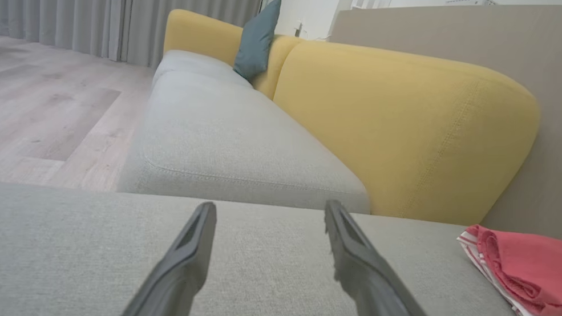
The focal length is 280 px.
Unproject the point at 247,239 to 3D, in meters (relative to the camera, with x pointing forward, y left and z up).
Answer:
(0.305, 0.037, -0.091)

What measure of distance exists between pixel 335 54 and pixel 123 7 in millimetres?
2871

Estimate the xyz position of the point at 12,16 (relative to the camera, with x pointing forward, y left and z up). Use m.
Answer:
(2.666, 2.676, 1.422)

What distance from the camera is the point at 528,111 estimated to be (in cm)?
63.5

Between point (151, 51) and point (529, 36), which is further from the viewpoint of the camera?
point (151, 51)

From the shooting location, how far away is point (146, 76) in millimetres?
2725

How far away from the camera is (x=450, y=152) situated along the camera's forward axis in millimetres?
614

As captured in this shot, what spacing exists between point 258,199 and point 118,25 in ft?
10.80

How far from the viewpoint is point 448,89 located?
0.63 metres

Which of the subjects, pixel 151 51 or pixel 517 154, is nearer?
pixel 517 154

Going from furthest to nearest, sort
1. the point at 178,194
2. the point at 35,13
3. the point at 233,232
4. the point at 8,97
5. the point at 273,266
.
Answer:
the point at 35,13, the point at 8,97, the point at 178,194, the point at 233,232, the point at 273,266

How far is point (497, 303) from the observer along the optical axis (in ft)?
1.03

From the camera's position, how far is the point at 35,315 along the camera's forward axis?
161mm

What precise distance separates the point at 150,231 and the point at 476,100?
65.4 centimetres

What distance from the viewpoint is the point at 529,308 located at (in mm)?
287

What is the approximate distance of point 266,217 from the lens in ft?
1.21

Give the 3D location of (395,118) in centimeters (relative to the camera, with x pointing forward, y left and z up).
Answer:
(72.8, -28.7, 9.9)

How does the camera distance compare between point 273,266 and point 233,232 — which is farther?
point 233,232

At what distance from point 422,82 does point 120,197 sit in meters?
0.68

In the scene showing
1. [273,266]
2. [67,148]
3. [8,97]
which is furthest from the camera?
[8,97]

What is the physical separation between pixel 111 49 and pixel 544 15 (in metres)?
3.50

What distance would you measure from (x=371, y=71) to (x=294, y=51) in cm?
67.4

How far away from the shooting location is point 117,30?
9.774 feet
